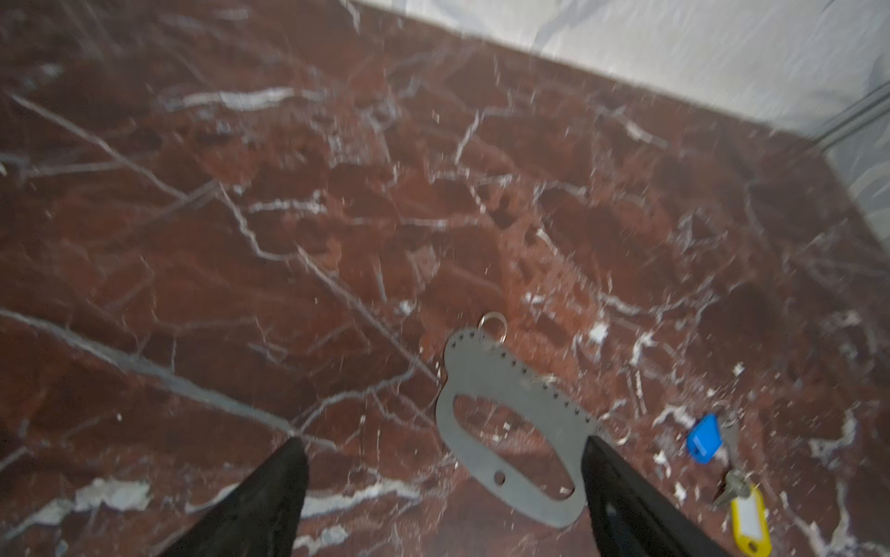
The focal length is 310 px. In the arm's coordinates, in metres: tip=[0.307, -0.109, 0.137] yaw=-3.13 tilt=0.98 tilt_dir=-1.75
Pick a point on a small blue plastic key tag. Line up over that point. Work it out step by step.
Small blue plastic key tag: at (702, 442)
Where the gripper would land: (388, 456)
Gap right in the image: about 0.260 m
Gap up in the image: about 0.007 m
Image right, in the arm's axes = (cos(yaw), sin(yaw)) = (cos(-3.13), sin(-3.13)) = (-1.000, -0.012)
Image up, in the arm's axes = (-sin(yaw), cos(yaw)) = (0.012, -1.000)
Move = gap right * image right + gap up * image up = 0.260 * (-1.000, -0.012) + 0.007 * (0.012, -1.000) = (-0.260, -0.010) m
New position = tip + move = (0.307, -0.109) + (-0.260, -0.010) = (0.047, -0.119) m
Length of the move = sqrt((-0.260)^2 + (-0.010)^2) = 0.260 m
Already lined up (within 0.02 m)? 0.260 >= 0.02, so no
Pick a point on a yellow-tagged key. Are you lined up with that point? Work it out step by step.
Yellow-tagged key: at (749, 511)
Where the gripper would land: (388, 456)
Gap right in the image: about 0.282 m
Gap up in the image: about -0.038 m
Image right, in the arm's axes = (cos(yaw), sin(yaw)) = (cos(-3.13), sin(-3.13)) = (-1.000, -0.012)
Image up, in the arm's axes = (-sin(yaw), cos(yaw)) = (0.012, -1.000)
Move = gap right * image right + gap up * image up = 0.282 * (-1.000, -0.012) + (-0.038) * (0.012, -1.000) = (-0.282, 0.035) m
New position = tip + move = (0.307, -0.109) + (-0.282, 0.035) = (0.025, -0.074) m
Length of the move = sqrt((-0.282)^2 + 0.035^2) = 0.284 m
Lined up (within 0.02 m)? 0.284 >= 0.02, so no
